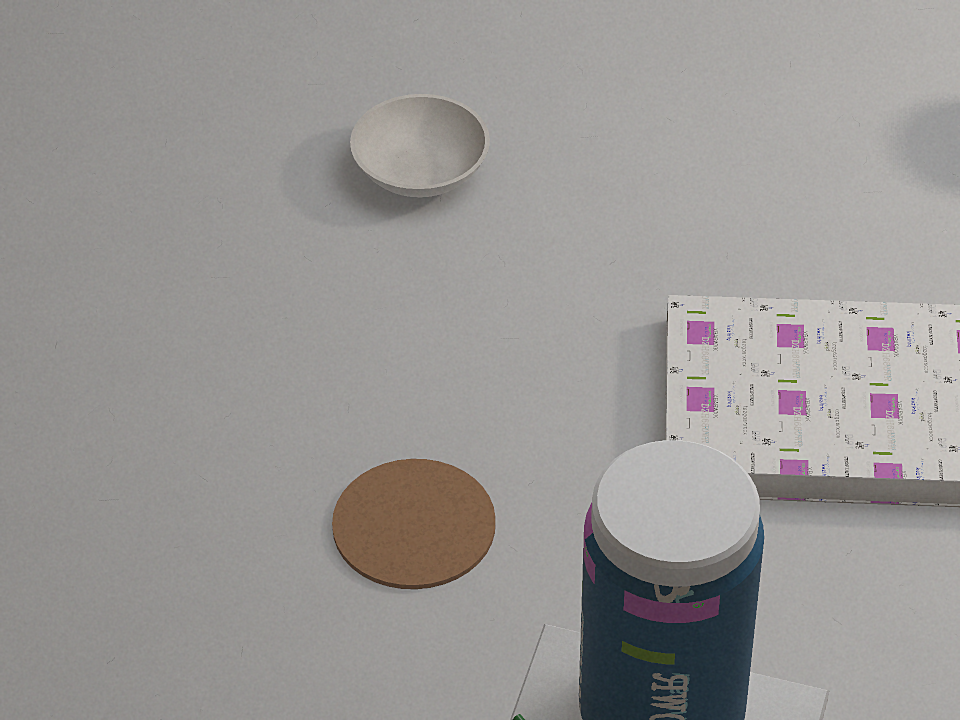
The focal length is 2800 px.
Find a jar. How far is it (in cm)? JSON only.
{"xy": [669, 586], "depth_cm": 110.9}
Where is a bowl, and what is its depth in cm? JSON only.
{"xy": [420, 144], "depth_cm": 184.2}
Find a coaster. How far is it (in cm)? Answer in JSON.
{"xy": [414, 523], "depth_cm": 162.4}
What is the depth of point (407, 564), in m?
1.603
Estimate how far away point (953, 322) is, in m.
1.702
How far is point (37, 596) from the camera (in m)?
1.595
